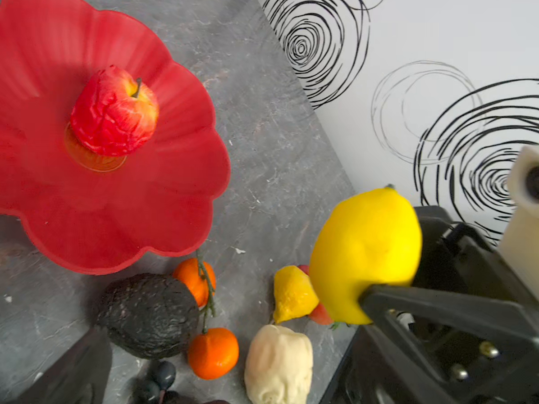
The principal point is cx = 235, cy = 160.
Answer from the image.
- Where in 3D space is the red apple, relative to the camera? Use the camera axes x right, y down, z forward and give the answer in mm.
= [-101, -39, 253]
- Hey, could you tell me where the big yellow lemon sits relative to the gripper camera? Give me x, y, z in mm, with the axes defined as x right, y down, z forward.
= [76, 47, 175]
